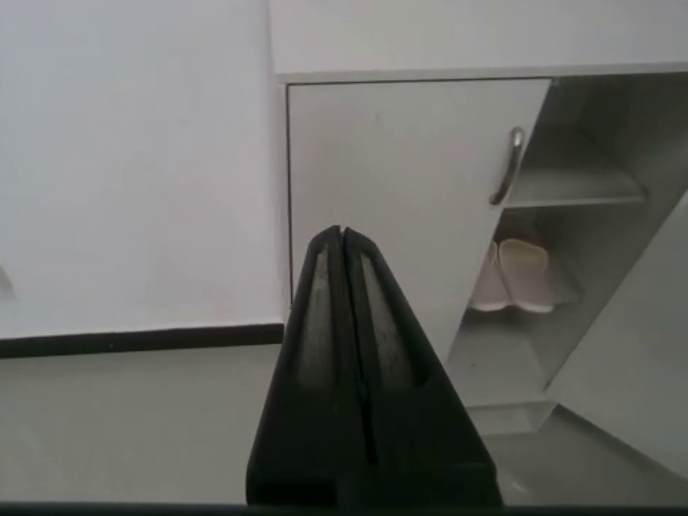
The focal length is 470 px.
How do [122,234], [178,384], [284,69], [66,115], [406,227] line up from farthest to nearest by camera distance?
[178,384] → [122,234] → [66,115] → [406,227] → [284,69]

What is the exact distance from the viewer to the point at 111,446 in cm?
96.3

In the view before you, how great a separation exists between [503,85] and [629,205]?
414 mm

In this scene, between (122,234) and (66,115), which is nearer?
(66,115)

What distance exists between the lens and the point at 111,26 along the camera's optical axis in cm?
62.7

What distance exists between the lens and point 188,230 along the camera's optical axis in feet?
2.906

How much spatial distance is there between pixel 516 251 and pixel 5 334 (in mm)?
1129

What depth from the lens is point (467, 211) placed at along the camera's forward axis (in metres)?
0.561

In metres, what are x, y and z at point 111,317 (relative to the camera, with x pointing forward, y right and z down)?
(1.029, -0.533, 0.136)

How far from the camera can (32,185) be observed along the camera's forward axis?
76.9 cm

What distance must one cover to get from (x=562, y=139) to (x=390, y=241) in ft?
1.399

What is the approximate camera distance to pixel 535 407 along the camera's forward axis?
3.406ft

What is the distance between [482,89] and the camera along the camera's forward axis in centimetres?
45.2

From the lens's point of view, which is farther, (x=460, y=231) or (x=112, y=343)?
(x=112, y=343)

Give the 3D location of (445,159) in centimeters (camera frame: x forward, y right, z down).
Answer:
(50.0, 10.4, -10.2)

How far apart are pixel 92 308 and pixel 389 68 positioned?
0.883m

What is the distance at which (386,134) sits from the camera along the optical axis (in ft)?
1.514

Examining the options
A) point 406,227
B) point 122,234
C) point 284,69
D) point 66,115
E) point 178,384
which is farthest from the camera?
point 178,384

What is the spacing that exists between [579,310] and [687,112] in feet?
1.203

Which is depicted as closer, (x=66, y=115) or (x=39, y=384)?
(x=66, y=115)

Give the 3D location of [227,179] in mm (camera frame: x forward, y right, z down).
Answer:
(821, -208, -139)

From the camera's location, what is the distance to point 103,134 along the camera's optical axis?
0.728 metres

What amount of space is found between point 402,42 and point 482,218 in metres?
0.227
